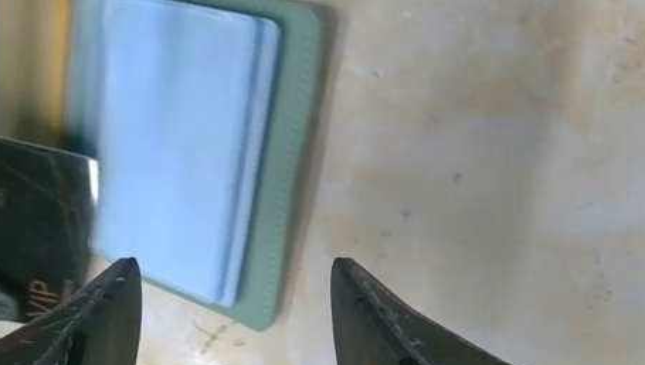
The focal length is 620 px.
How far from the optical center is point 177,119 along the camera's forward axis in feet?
0.624

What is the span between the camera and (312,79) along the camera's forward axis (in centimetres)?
17.4

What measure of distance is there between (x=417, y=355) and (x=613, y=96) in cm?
9.5

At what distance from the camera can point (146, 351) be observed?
0.232 m

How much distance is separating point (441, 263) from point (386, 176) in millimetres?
29

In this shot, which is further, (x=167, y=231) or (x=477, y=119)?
(x=167, y=231)

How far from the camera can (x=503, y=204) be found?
16.8 centimetres

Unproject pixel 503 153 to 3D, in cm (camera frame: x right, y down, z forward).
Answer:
(4.6, -0.8, 16.5)

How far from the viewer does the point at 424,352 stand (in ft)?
0.295

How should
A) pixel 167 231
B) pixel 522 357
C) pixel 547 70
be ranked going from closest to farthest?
1. pixel 547 70
2. pixel 522 357
3. pixel 167 231

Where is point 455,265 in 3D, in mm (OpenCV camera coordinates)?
(37, 23, 177)

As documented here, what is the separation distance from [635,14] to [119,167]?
6.08 inches

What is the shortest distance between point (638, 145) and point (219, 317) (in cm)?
13.9

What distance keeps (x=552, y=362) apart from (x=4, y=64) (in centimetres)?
20.4

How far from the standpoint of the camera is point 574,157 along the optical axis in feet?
0.521

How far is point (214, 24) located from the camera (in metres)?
0.178

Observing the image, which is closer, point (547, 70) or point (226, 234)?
point (547, 70)

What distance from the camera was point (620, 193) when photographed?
15.7 centimetres

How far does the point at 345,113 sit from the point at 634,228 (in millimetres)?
79

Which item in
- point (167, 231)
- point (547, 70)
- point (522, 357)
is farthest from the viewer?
point (167, 231)

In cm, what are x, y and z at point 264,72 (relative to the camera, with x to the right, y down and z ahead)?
(-1.7, -3.1, 17.5)

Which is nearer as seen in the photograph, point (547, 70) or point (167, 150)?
point (547, 70)

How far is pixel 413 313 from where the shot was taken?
0.110 m
